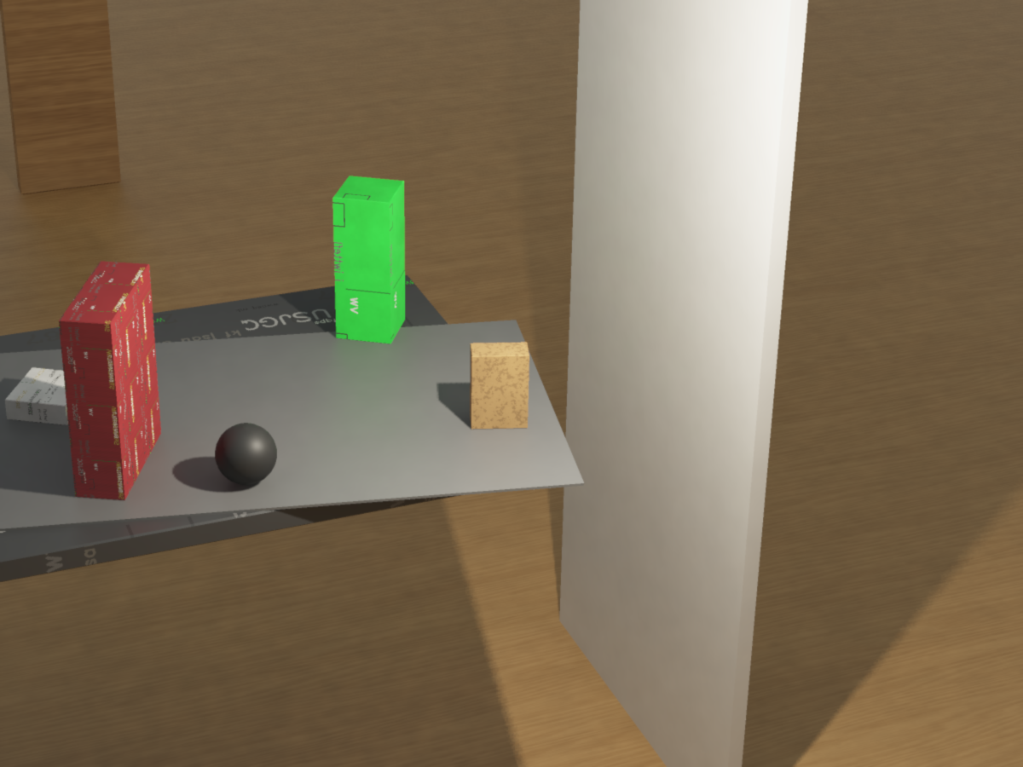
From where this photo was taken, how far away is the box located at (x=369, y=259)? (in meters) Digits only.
2.49
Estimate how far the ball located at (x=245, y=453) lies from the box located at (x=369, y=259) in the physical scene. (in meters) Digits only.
0.39
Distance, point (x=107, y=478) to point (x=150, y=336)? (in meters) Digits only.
0.17
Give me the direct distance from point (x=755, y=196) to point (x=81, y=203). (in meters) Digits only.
2.52
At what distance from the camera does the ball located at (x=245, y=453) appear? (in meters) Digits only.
2.19
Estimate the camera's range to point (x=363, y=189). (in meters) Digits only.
2.48
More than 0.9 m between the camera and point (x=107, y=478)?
Yes
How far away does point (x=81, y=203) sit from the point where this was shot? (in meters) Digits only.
4.49
